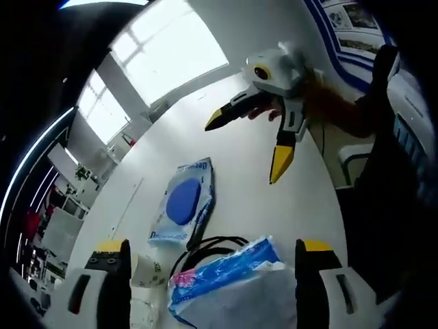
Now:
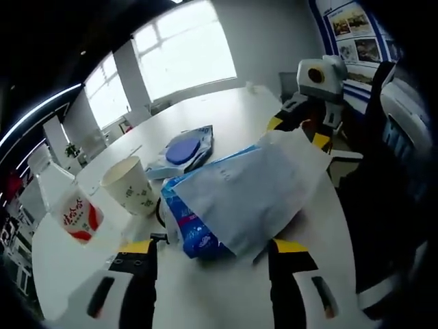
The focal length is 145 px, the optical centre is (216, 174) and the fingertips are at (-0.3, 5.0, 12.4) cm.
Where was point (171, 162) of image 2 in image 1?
[173, 221]
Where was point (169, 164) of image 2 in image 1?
[172, 224]
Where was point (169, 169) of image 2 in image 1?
[172, 242]
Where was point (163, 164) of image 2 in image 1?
[166, 223]
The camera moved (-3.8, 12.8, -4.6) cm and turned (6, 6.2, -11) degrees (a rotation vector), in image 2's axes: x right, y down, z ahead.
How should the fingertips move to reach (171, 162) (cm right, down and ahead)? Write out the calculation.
Same point in image 1: (173, 221)
Lens distortion: small
With the camera's turn undone = (173, 221) rotated by (-6, -6.2, 11) degrees = (143, 229)
Disparity in y = 229 - 162 = 67 px
Pixels from centre = 229 - 174 = 55 px
Depth = (focal length × move down - pixels from centre × move ahead) / disparity = (145 × 12.8 - 55 × (-4.6)) / 67 = (1856 - (-253)) / 67 = 2109 / 67 = 31.5 cm
Right of the camera ≈ -10.1 cm
Down from the camera ≈ -2.7 cm
From the fingertips = (right, down, depth) - fingertips = (-10.1, -2.7, 31.5) - (-0.3, 5.0, 12.4) = (-9.8, -7.7, 19.1) cm
Between the fingers? no
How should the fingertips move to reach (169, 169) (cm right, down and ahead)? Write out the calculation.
Same point in image 1: (172, 242)
Lens distortion: large, but it mostly cancels out here
With the camera's turn undone = (172, 242) rotated by (-6, -6.2, 11) degrees = (136, 253)
Disparity in y = 253 - 169 = 84 px
Pixels from centre = 253 - 174 = 79 px
Depth = (focal length × move down - pixels from centre × move ahead) / disparity = (145 × 12.8 - 79 × (-4.6)) / 84 = (1856 - (-363.4)) / 84 = 2219.4 / 84 = 26.4 cm
Right of the camera ≈ -8.8 cm
Down from the camera ≈ -0.8 cm
From the fingertips = (right, down, depth) - fingertips = (-8.8, -0.8, 26.4) - (-0.3, 5.0, 12.4) = (-8.5, -5.8, 14.0) cm
Between the fingers? no
